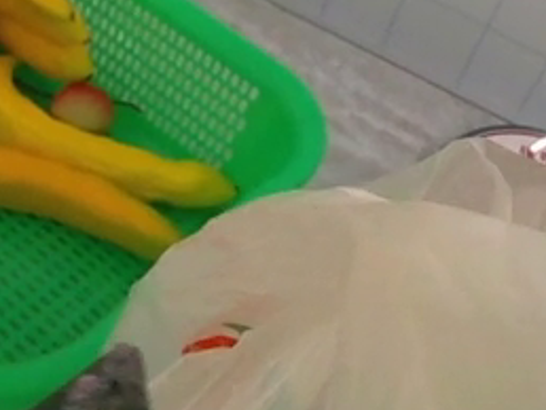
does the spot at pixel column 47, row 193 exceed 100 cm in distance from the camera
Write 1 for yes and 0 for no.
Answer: 0
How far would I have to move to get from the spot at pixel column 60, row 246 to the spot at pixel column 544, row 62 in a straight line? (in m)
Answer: 0.443 m.
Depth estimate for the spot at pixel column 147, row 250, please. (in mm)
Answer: 490 mm.
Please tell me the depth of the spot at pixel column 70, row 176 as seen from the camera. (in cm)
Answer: 49.3 cm.
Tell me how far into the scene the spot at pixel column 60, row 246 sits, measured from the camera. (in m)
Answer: 0.500 m.
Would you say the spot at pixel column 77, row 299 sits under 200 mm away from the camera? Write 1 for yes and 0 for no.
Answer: 0
